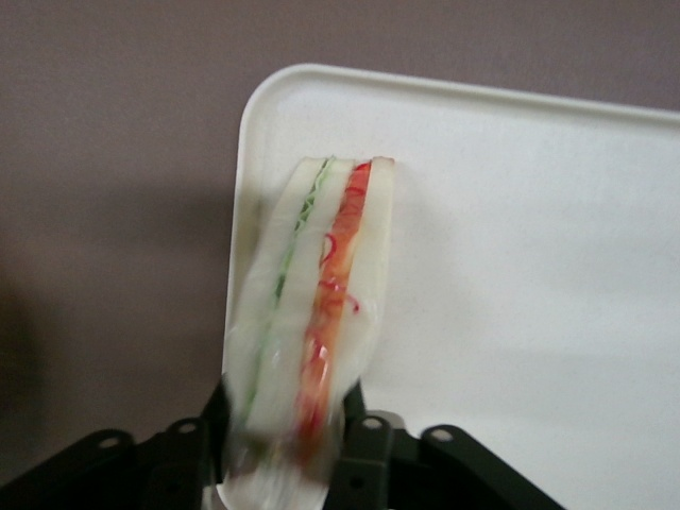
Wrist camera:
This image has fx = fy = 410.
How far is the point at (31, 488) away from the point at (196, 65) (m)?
~0.189 meters
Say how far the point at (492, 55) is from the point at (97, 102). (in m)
~0.202 meters
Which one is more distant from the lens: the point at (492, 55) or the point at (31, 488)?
The point at (492, 55)
